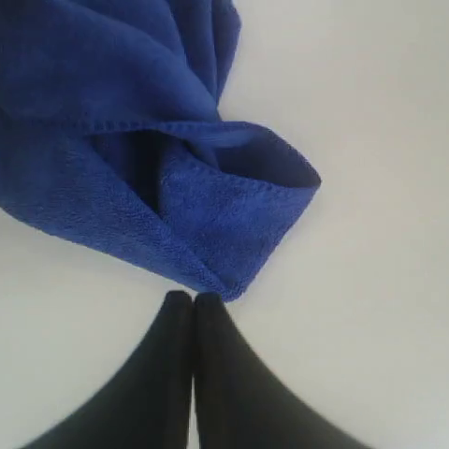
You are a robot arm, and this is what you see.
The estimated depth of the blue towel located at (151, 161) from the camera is 234 millimeters.
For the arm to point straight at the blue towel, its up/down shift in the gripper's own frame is 11 millimeters up.
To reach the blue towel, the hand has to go left.
